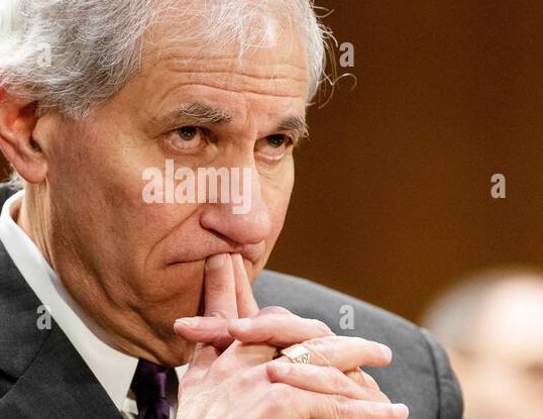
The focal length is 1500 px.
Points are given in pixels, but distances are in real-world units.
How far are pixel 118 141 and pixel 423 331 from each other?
730 millimetres

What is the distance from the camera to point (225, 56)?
202 centimetres

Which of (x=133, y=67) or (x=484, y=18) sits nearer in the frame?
(x=133, y=67)

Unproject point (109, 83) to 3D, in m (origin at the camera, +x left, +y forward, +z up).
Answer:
(0.22, 2.05, 0.17)

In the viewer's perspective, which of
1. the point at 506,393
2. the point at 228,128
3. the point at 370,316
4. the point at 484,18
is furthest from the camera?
the point at 484,18

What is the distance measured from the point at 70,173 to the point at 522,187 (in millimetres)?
2602

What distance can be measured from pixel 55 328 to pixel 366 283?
249cm

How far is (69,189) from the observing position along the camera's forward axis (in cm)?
209

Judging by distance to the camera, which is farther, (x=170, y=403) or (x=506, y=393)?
(x=506, y=393)

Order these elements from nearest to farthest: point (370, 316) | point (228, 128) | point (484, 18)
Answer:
point (228, 128) < point (370, 316) < point (484, 18)

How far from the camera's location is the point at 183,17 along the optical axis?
2028 mm

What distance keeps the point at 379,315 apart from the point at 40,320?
2.16 ft

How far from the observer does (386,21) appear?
445 centimetres

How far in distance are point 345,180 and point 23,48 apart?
2.46m

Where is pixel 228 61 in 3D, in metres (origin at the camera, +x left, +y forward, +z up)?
(0.06, 2.02, 0.20)

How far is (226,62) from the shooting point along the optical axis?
2.02 metres

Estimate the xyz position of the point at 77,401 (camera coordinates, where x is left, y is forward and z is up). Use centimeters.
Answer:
(26, 202, -26)

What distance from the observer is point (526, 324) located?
12.6ft

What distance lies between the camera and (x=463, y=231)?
4.51m

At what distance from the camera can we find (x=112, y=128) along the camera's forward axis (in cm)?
205

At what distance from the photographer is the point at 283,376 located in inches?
73.3

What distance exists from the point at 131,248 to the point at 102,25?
0.31 m
